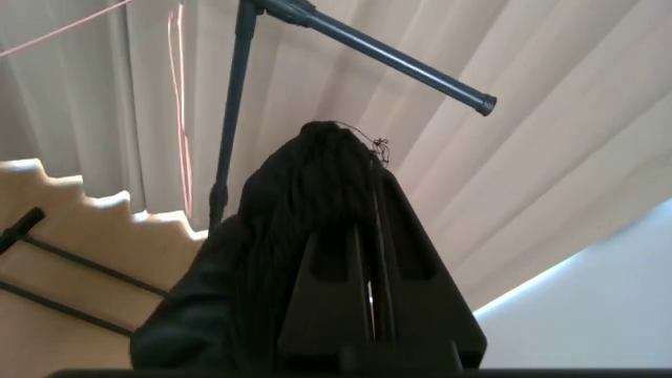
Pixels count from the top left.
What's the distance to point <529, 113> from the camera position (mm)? 766 mm
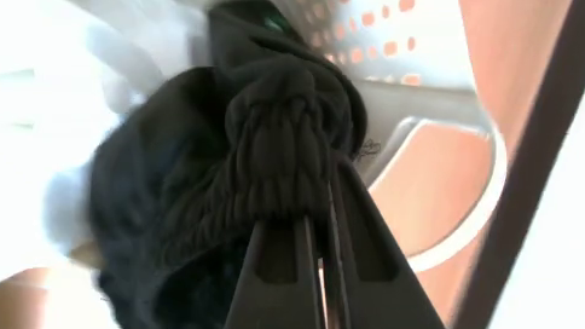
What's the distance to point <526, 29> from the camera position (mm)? 671 mm
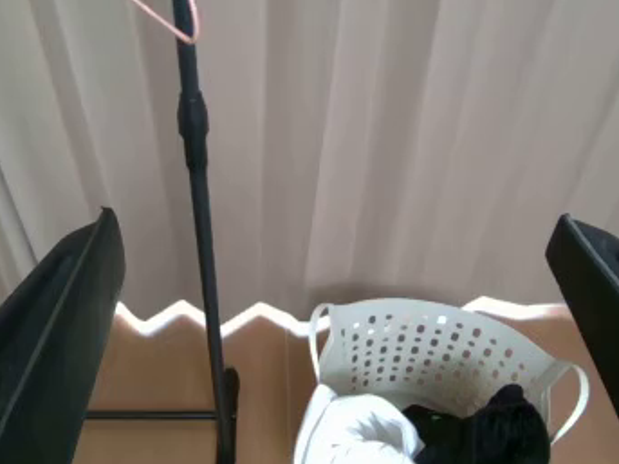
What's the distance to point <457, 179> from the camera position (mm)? 1227 mm
